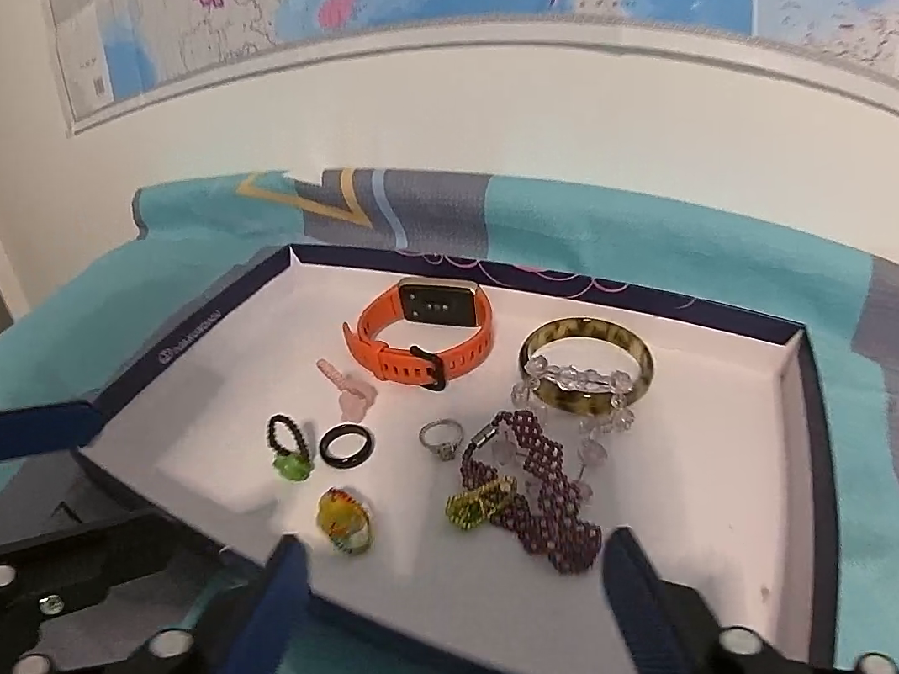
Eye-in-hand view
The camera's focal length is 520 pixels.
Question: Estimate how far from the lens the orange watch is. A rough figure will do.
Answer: I'd say 26 cm.

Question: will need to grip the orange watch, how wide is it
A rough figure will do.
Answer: That'd be about 7 cm.

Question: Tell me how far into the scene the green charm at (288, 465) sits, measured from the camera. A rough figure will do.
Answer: The camera is 19 cm from the green charm at (288, 465).

